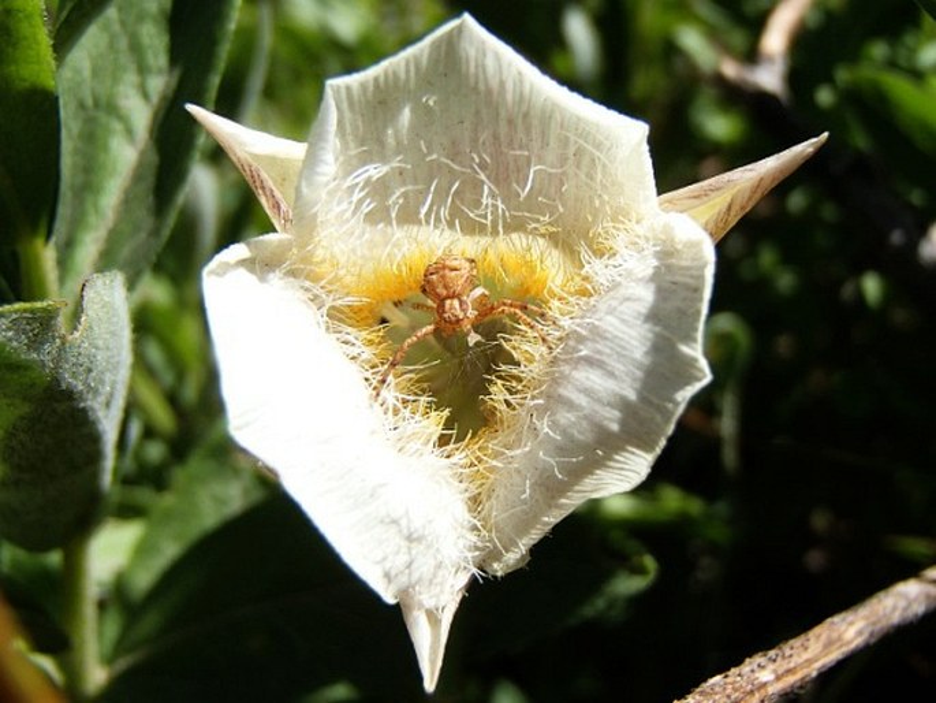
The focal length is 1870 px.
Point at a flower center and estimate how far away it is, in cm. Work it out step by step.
Position in the image: (468, 345)
Edge pixels: (366, 345), (580, 290)
Size in pixels = sqrt((580 - 366)**2 + (345 - 290)**2) = 221 px
Real size ~ 1.6 cm
Distance from the camera = focal length * real size / size in pixels = 1870 * 1.6 / 221 = 13.5 cm
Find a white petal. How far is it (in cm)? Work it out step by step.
Position in the image: (332, 432)
Edge pixels: (215, 257), (450, 605)
Size in pixels = sqrt((450 - 215)**2 + (605 - 257)**2) = 420 px
Real size ~ 2.7 cm
Distance from the camera = focal length * real size / size in pixels = 1870 * 2.7 / 420 = 12.0 cm
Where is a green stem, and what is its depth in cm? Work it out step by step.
Position in the image: (81, 620)
Edge pixels: (78, 535), (82, 699)
Size in pixels = sqrt((82 - 78)**2 + (699 - 535)**2) = 164 px
Real size ~ 1.3 cm
Distance from the camera = focal length * real size / size in pixels = 1870 * 1.3 / 164 = 14.8 cm
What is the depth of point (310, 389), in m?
0.120
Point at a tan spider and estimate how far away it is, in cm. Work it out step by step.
Position in the image: (458, 307)
Edge pixels: (380, 375), (541, 308)
Size in pixels = sqrt((541 - 380)**2 + (375 - 308)**2) = 174 px
Real size ~ 1.3 cm
Distance from the camera = focal length * real size / size in pixels = 1870 * 1.3 / 174 = 14.0 cm
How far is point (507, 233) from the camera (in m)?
0.136
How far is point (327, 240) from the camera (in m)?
0.130
